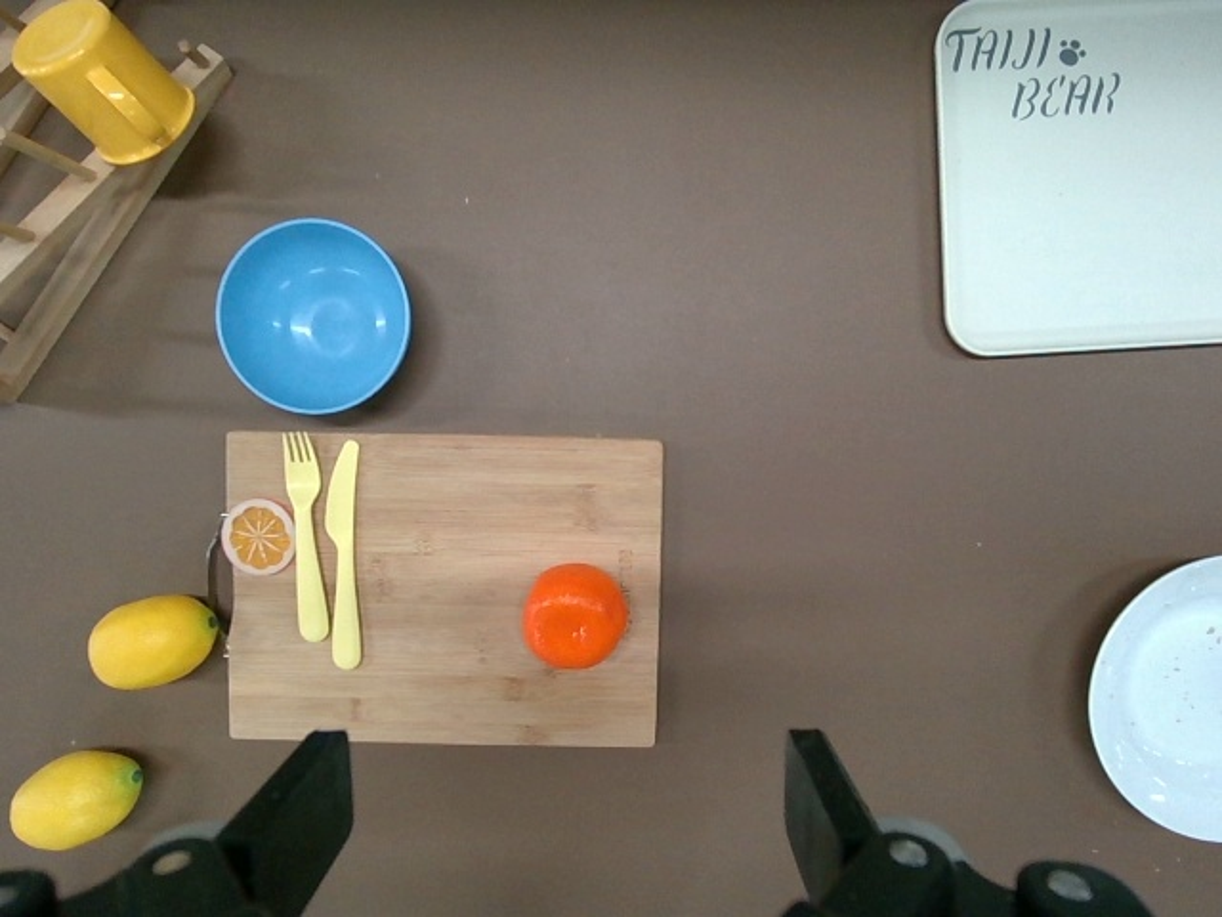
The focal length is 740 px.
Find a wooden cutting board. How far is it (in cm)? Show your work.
Position in the image: (464, 516)
Opposite edges: (233, 584), (656, 594)
Span in pixels = sqrt((656 - 233)^2 + (594 - 584)^2) = 423 px
True span ≈ 32.3 cm
Distance from the camera = focal length * true span / span in pixels = 740 * 32.3 / 423 = 56.5 cm
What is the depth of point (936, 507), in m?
0.580
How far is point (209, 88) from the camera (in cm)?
53.6
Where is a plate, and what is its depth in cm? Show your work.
Position in the image: (1156, 679)
Opposite edges: (1155, 583), (1155, 820)
Span in pixels = 820 - 583 = 237 px
True span ≈ 18.8 cm
Distance from the camera = focal length * true span / span in pixels = 740 * 18.8 / 237 = 58.7 cm
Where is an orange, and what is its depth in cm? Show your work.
Position in the image: (575, 616)
Opposite edges: (524, 616), (627, 616)
Span in pixels = 627 - 524 = 103 px
True span ≈ 7.2 cm
Distance from the camera = focal length * true span / span in pixels = 740 * 7.2 / 103 = 51.7 cm
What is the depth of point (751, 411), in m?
0.574
